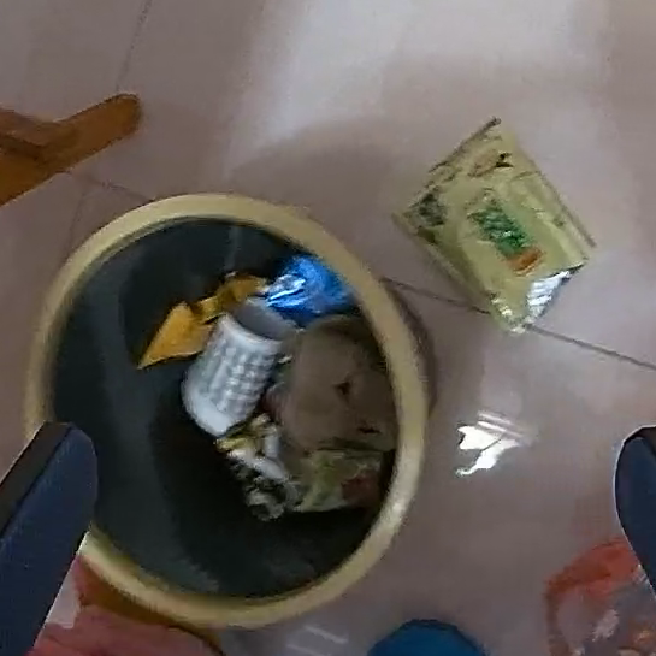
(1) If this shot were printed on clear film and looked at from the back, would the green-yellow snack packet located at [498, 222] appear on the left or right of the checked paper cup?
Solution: left
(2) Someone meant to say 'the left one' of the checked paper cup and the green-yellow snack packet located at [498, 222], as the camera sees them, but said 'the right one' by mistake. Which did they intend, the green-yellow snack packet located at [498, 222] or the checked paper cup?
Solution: the checked paper cup
